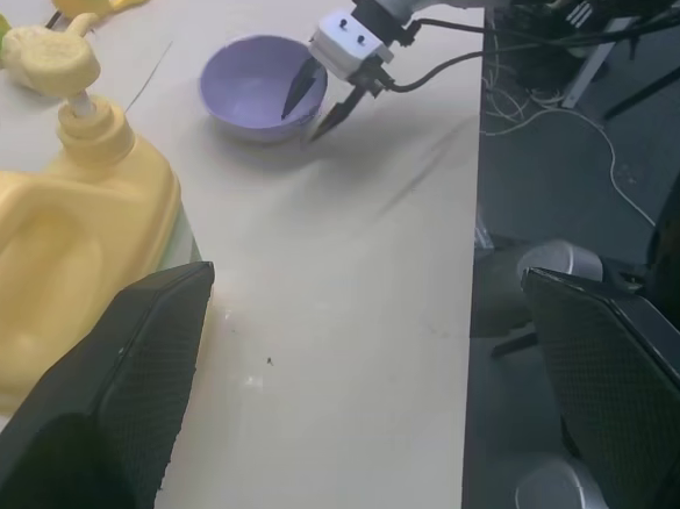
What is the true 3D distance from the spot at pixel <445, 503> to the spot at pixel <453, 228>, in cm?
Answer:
About 22.6 cm.
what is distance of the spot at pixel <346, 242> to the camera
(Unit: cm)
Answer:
About 40.7 cm.
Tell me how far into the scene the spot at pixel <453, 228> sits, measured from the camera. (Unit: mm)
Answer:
About 422 mm.
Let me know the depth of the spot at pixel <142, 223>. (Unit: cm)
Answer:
About 21.0 cm.
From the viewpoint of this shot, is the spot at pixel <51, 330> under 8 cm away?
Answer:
No.
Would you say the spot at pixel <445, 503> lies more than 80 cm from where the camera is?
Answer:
No.
